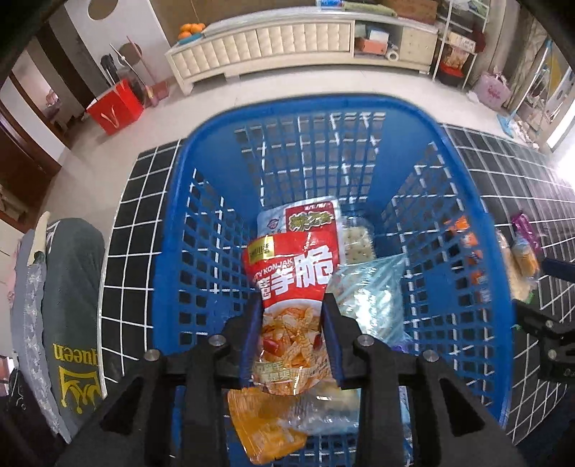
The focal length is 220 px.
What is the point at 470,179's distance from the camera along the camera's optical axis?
0.303 ft

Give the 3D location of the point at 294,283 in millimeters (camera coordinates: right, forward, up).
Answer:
(1, 111, -21)

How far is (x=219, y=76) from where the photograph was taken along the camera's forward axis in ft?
3.799

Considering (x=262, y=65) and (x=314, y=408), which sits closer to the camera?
(x=314, y=408)

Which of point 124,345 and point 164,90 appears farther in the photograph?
point 164,90

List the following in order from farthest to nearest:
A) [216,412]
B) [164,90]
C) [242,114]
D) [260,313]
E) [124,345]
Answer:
[164,90], [124,345], [242,114], [260,313], [216,412]

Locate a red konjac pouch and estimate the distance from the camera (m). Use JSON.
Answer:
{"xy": [295, 273], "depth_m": 0.114}

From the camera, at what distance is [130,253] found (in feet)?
0.807

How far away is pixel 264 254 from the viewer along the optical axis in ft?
0.392

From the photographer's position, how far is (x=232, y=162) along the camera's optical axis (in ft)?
0.506

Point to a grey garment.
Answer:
(72, 305)

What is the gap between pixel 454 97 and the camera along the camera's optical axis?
0.909m

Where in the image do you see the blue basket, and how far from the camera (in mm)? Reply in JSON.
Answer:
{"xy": [169, 223], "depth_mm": 101}

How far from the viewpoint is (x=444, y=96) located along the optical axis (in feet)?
2.986

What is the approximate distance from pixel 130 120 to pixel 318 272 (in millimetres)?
1822

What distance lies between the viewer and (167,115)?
1081mm

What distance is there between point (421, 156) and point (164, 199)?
305 millimetres

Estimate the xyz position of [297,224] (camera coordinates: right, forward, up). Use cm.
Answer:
(0.5, 20.2, 1.5)

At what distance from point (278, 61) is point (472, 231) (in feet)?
4.681

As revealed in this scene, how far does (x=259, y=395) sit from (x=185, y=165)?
0.163 meters

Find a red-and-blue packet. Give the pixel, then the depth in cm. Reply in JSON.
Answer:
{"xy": [309, 219], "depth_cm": 20.0}

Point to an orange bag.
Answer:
(266, 431)

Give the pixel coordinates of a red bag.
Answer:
[115, 108]
